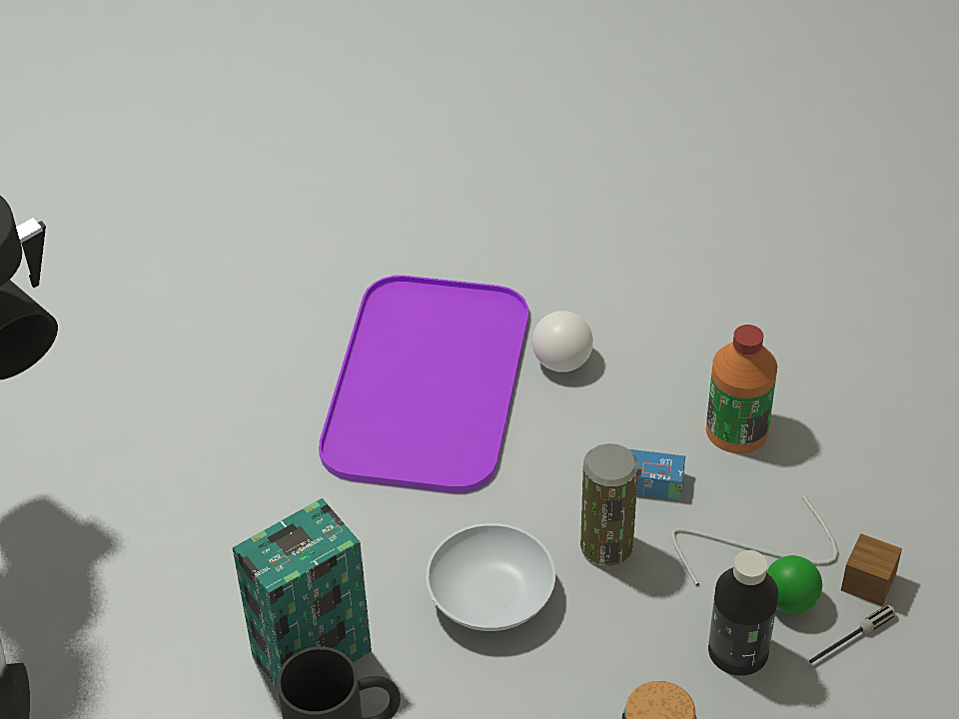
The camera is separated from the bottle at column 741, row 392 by 1.93 metres.
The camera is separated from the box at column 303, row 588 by 1.70 metres.
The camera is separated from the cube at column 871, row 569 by 1.84 metres.
